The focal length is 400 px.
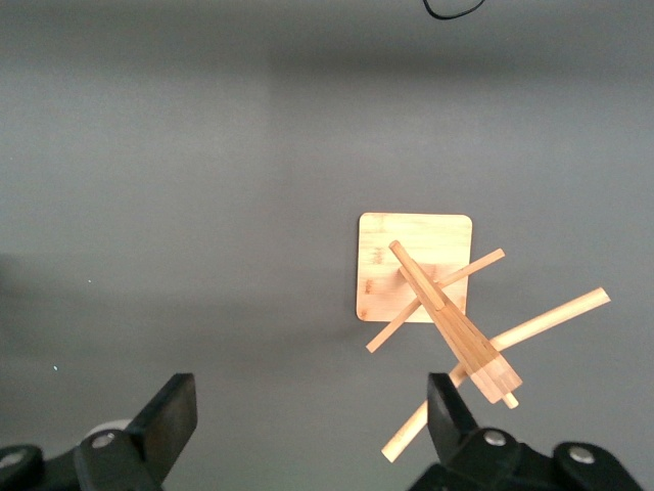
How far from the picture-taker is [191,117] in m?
0.567

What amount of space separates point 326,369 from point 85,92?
21.37 inches

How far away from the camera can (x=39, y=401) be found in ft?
2.072

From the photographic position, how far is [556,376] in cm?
61.5

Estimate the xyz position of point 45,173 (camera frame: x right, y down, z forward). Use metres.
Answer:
(-0.422, -0.109, 0.581)

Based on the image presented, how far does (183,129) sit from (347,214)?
268 millimetres

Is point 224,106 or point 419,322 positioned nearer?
point 224,106

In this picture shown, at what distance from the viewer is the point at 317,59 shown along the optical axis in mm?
553

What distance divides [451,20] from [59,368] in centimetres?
78.8

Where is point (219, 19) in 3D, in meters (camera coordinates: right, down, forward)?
(-0.155, -0.317, 0.548)

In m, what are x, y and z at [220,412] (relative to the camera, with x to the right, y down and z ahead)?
(-0.176, 0.265, 0.630)

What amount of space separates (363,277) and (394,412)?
22.9cm

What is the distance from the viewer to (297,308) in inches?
23.78

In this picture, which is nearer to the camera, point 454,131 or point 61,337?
point 454,131

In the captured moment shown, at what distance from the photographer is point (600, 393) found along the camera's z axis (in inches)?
24.30

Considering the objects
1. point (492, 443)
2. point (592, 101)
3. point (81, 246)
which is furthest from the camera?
point (81, 246)

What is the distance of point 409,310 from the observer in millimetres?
501

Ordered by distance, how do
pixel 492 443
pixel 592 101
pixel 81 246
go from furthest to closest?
pixel 81 246, pixel 592 101, pixel 492 443

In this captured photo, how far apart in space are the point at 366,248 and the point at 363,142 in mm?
152

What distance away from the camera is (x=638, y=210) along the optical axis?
0.576 metres

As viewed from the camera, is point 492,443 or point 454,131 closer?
point 492,443

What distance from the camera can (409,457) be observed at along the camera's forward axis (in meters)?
0.637

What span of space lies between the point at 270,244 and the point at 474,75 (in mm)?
380
